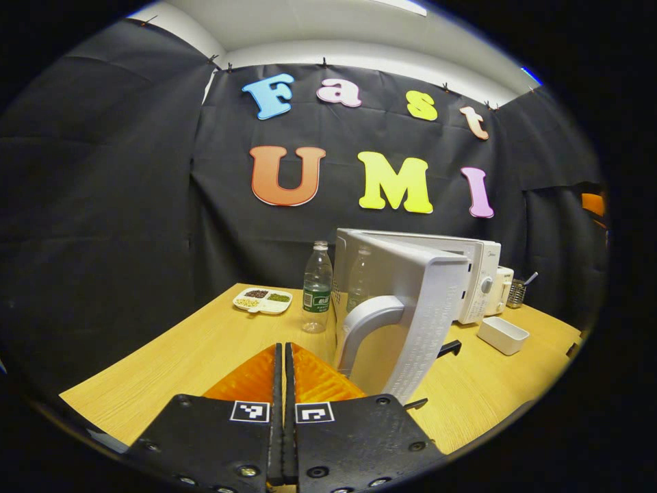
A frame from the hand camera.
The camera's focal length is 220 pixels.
far object the point at (376, 209) vs the point at (155, 231) - the point at (376, 209)
the pale wooden table at (183, 356) depth estimate - 264 mm
farther from lens, the point at (196, 308) or the point at (324, 262) - the point at (196, 308)
distant one of the point at (117, 294), the point at (244, 249) - the point at (244, 249)
